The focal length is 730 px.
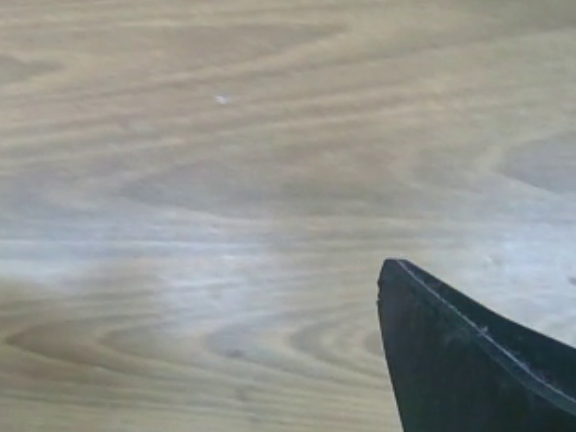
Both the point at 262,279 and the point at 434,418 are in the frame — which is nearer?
the point at 434,418

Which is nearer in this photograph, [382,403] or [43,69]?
[382,403]

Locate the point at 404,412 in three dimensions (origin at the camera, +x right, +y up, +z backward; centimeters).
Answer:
(2.1, -3.6, -13.8)

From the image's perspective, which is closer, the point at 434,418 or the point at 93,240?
the point at 434,418

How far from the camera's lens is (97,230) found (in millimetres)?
318

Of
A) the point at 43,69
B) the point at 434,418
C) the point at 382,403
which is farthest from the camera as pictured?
the point at 43,69

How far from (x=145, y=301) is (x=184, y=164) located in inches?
2.45

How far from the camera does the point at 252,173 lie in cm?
31.4

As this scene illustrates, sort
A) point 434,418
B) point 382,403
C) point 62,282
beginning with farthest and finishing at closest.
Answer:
point 62,282
point 382,403
point 434,418

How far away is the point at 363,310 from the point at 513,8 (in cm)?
14.1

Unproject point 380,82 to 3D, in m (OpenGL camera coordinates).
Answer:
(0.039, 0.057, -0.315)

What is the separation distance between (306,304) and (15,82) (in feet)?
0.578

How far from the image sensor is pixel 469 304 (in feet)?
0.403

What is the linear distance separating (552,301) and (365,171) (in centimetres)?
8.6

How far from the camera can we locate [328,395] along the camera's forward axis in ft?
0.958

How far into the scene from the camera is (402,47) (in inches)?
12.51

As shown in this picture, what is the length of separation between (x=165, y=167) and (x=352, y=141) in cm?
8.2

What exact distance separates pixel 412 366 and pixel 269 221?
0.591 ft

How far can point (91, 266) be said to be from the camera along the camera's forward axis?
1.033ft

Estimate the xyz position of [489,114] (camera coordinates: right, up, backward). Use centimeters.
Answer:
(8.1, 4.2, -30.7)

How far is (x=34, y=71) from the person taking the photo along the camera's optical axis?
1.110 ft

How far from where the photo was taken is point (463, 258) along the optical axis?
29.7 centimetres

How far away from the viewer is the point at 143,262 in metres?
0.312
